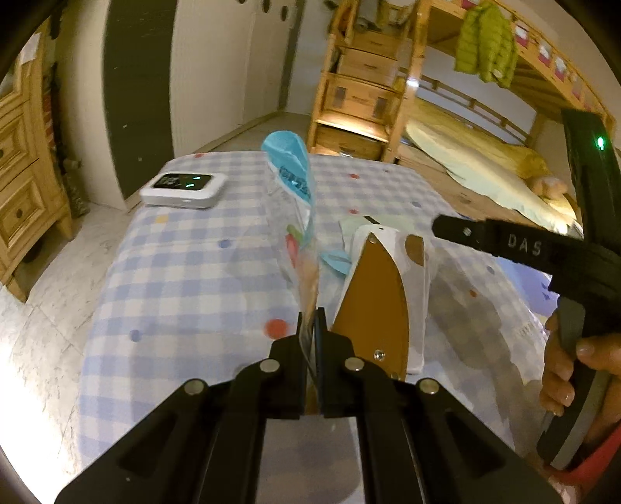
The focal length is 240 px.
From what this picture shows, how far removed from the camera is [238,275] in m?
0.178

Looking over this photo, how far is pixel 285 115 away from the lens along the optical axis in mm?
2142

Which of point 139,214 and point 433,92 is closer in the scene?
point 139,214

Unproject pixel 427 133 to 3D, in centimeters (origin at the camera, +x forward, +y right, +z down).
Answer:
(104.8, 64.2, -70.7)

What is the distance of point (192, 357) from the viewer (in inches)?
5.04

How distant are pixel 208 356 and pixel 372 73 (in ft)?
6.612

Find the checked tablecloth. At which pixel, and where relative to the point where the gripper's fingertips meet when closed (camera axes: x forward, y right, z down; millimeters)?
(175, 271), offset (39, -107, -27)

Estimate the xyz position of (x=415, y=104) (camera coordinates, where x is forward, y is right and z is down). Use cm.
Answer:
(161.3, 93.0, -138.9)

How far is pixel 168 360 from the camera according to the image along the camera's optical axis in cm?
12.2

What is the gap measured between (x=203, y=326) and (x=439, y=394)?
14.1 centimetres

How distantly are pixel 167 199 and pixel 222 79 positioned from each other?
1.391 meters

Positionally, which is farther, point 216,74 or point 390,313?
point 216,74

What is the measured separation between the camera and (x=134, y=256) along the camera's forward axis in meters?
0.174

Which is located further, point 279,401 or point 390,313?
point 390,313

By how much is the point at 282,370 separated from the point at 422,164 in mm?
1359

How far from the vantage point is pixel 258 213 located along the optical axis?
0.769 ft

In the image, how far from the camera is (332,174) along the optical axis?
327mm

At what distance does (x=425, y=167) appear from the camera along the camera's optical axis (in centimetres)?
113.6

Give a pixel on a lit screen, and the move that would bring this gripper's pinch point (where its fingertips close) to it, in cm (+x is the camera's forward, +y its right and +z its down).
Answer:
[184, 181], offset (10.2, -14.2, -12.7)
